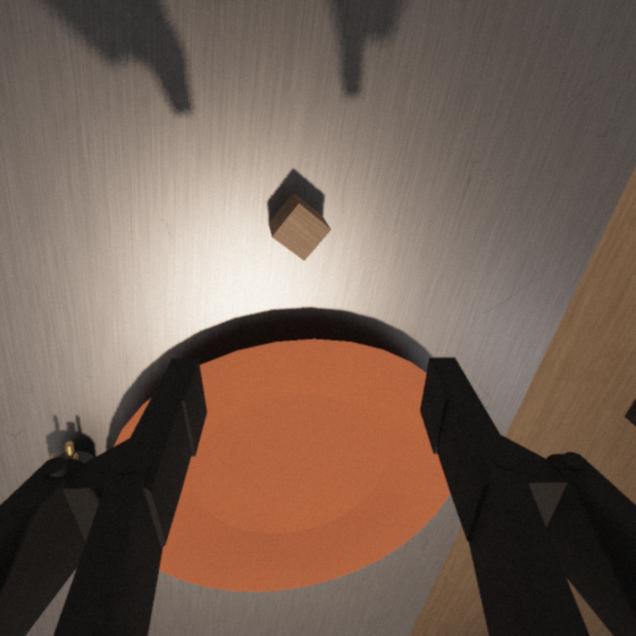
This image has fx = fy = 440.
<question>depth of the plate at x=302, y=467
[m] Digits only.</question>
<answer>0.34</answer>
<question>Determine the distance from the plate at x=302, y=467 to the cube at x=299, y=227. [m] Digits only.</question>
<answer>0.20</answer>
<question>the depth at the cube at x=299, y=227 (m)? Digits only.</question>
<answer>0.22</answer>
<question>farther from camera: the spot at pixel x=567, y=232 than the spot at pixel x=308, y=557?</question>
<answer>No</answer>
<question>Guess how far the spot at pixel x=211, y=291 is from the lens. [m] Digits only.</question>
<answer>0.26</answer>
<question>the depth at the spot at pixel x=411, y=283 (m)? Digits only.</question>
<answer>0.28</answer>
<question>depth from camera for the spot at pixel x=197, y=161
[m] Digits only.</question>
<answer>0.22</answer>
